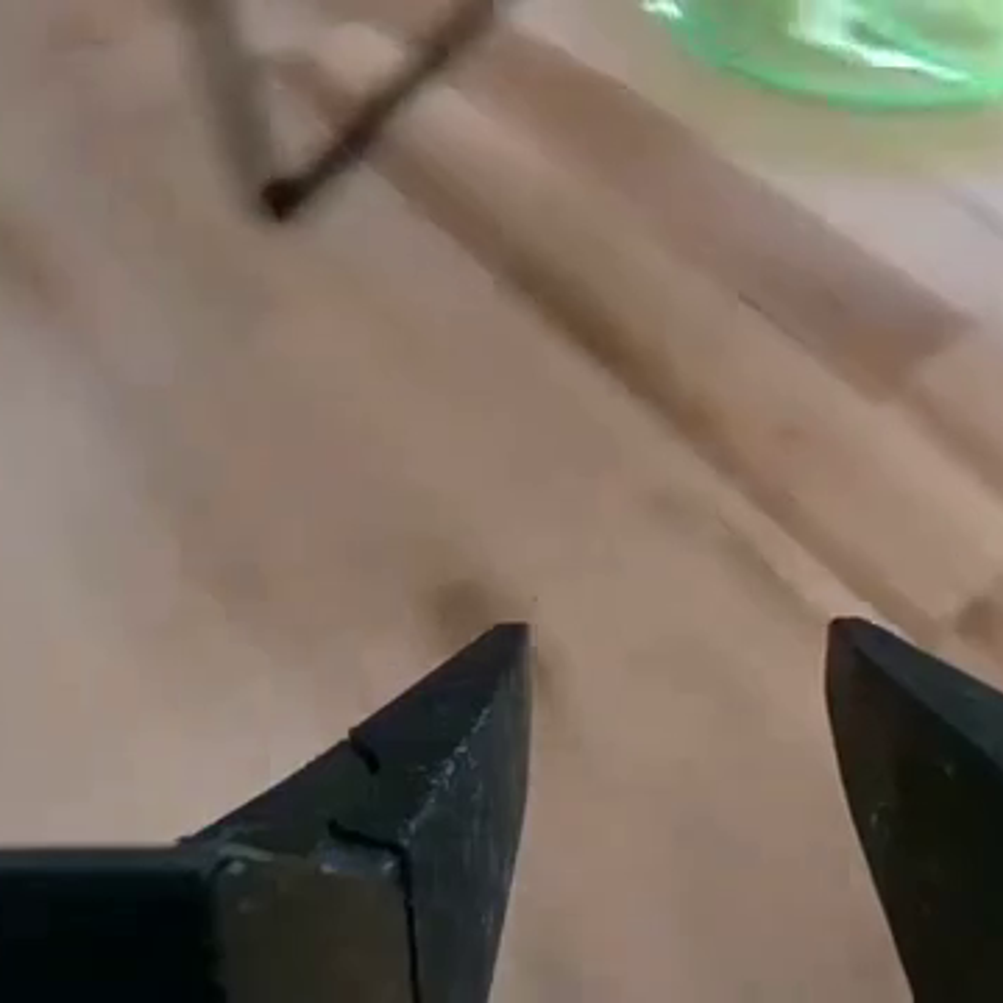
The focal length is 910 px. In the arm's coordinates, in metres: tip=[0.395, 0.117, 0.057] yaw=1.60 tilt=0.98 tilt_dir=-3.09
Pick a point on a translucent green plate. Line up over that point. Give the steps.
Translucent green plate: pixel (876, 43)
Going straight down, the gripper lands at: (672, 815)
Error right in the picture ≈ 0.083 m
Error up in the picture ≈ 0.266 m
Picture right, in the arm's axes = (cos(yaw), sin(yaw)) = (cos(1.60), sin(1.60)) = (-0.029, 1.000)
Picture up, in the arm's axes = (-sin(yaw), cos(yaw)) = (-1.000, -0.029)
Move = error right × picture right + error up × picture up = 0.083 × (-0.029, 1.000) + 0.266 × (-1.000, -0.029) = (-0.268, 0.075) m
Goal = tip + move = (0.395, 0.117) + (-0.268, 0.075) = (0.127, 0.192) m
Distance to move = √((-0.268)² + 0.075²) = 0.278 m
Lined up before moving (within 0.02 m)? 0.278 ≥ 0.02, so no
